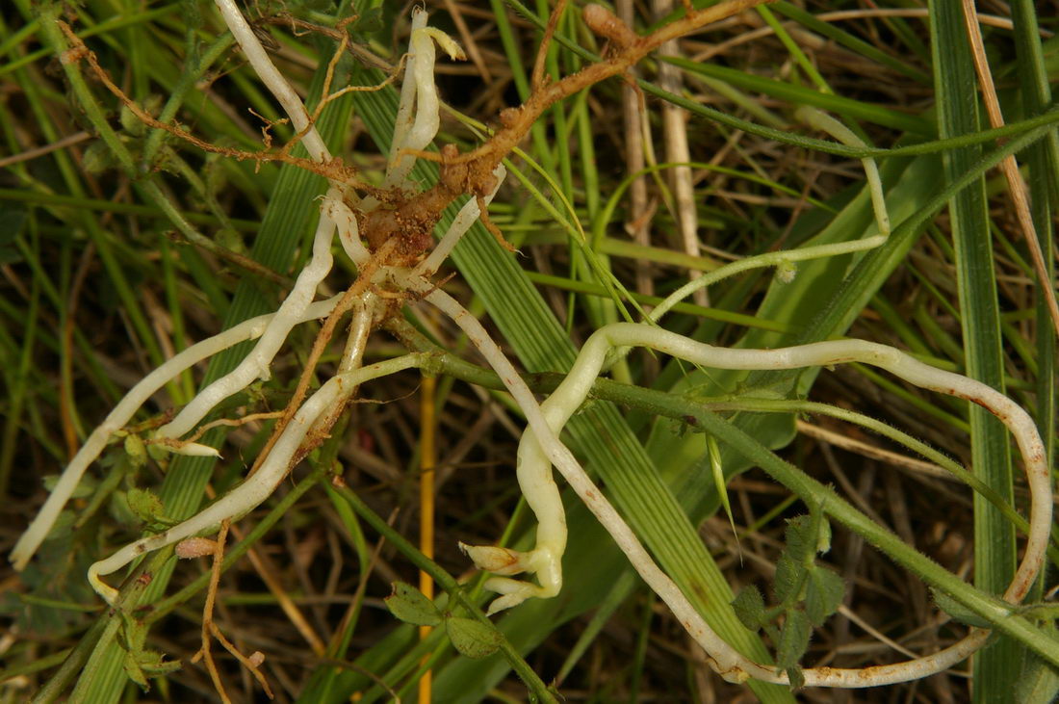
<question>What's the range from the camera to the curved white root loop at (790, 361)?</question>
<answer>Its depth is about 5.5 in.</answer>
